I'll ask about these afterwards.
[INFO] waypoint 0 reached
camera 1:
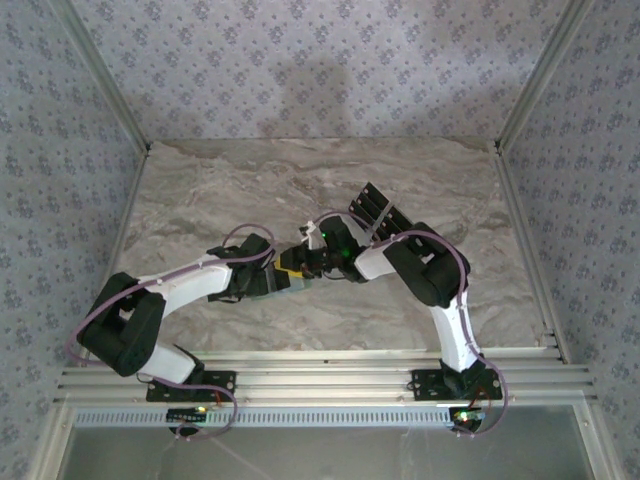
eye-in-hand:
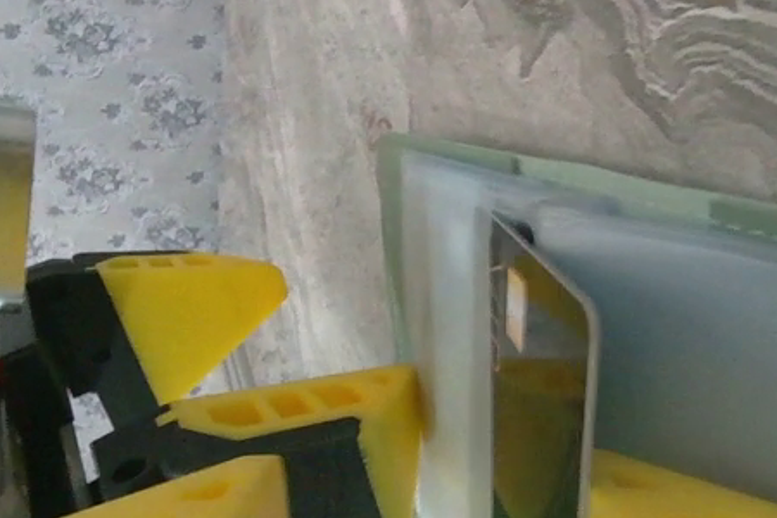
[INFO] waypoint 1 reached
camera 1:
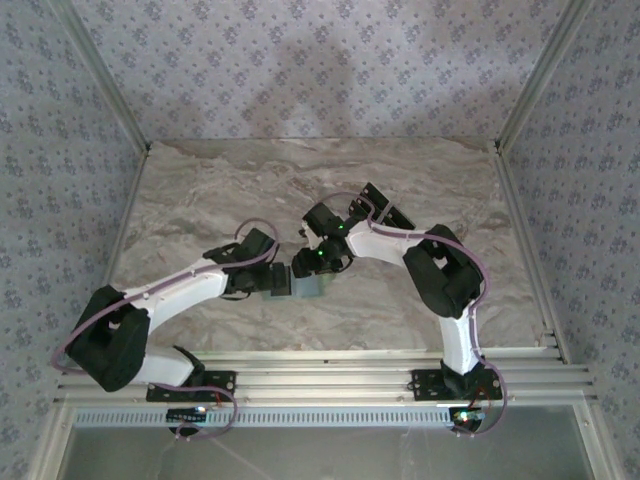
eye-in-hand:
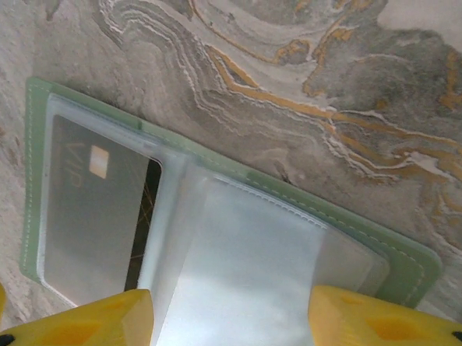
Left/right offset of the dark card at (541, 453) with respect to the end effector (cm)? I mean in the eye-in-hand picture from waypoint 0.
Right 1.8 cm.
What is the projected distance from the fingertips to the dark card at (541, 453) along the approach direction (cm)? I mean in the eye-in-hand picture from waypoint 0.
0.8 cm.
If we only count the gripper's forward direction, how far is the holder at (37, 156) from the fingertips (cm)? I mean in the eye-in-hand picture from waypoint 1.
5.8 cm.
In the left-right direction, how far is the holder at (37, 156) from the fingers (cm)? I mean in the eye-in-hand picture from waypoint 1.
Left 8.6 cm.
